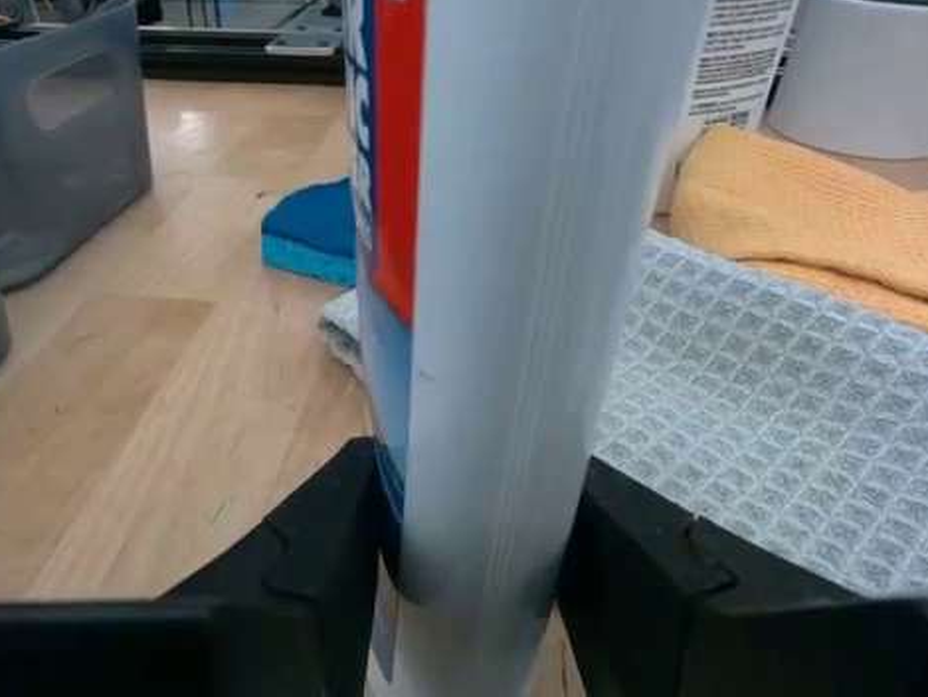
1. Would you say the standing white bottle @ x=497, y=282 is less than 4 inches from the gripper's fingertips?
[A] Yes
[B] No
[A]
